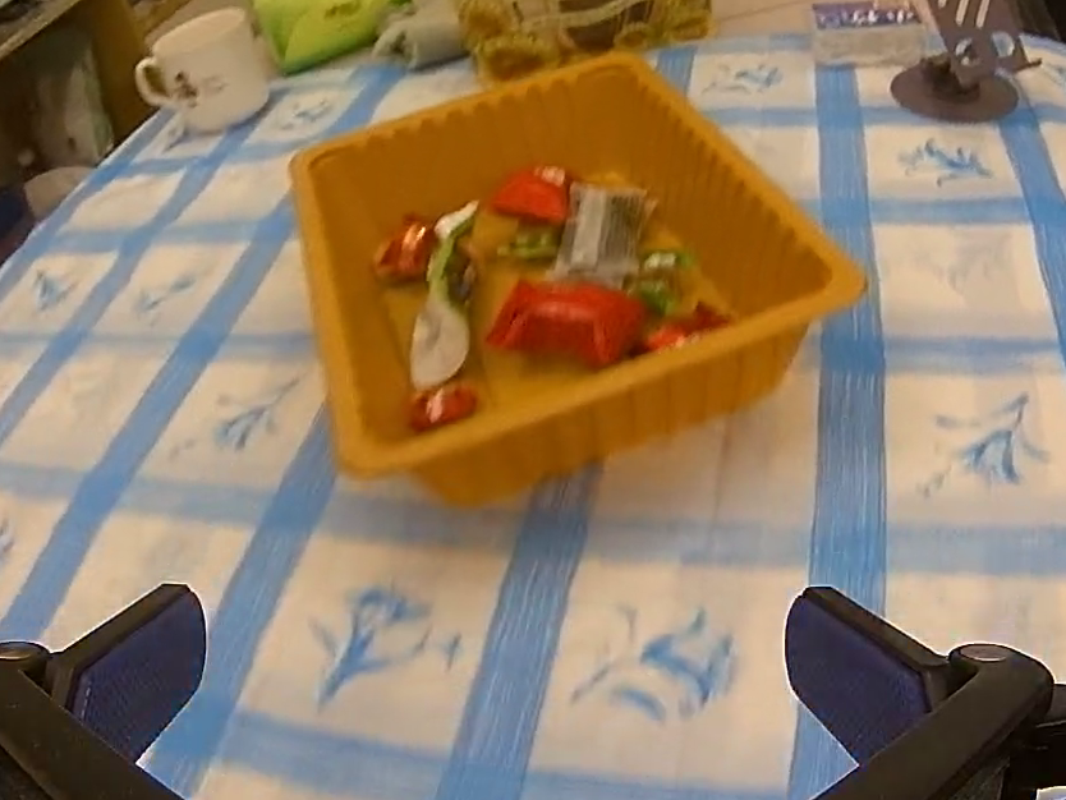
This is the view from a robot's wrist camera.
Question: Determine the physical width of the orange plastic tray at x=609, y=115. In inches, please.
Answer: 8.5 in.

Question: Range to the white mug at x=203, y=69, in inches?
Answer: 28.7 in.

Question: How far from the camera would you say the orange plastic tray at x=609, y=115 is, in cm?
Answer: 55.8 cm.

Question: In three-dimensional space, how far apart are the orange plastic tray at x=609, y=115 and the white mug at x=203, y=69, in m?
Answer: 0.363 m.

